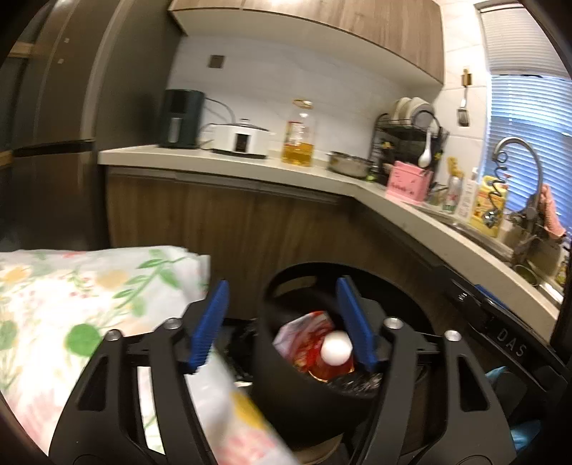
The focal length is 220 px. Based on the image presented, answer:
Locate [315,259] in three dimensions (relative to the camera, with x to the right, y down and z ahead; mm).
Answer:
(125, 126, 852)

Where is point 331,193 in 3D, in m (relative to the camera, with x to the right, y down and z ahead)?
(0.168, -0.122, 0.754)

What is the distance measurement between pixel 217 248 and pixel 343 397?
717 millimetres

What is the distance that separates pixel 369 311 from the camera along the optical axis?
3.37 inches

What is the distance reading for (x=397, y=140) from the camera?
119.1 centimetres

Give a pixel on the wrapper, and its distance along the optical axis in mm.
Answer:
(304, 329), 306 mm

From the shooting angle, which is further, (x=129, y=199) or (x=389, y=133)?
(x=389, y=133)

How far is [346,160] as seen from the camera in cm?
103.9

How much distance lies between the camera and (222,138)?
86.2cm

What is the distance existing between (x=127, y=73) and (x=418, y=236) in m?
1.13

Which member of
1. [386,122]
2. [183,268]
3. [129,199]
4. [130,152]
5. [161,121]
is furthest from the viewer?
[386,122]

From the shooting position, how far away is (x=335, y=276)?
0.33 m

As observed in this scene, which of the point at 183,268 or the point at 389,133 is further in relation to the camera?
the point at 389,133

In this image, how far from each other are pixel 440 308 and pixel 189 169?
782mm

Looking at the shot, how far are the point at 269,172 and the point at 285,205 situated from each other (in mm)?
133

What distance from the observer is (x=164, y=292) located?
290mm

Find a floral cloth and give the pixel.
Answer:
[82, 297]

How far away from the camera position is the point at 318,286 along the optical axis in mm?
331

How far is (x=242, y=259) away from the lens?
2.655 feet
